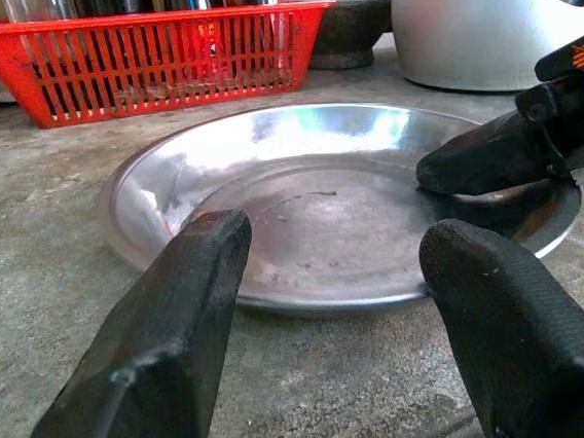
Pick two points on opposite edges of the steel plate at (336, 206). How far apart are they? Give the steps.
True size ≈ 17.9 cm
Edge pixels: (103, 218), (579, 195)
Size in the image = √((579 − 103)² + (218 − 195)²) = 477 px
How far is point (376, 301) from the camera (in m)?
0.118
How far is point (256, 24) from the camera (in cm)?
37.5
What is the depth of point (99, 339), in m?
0.061
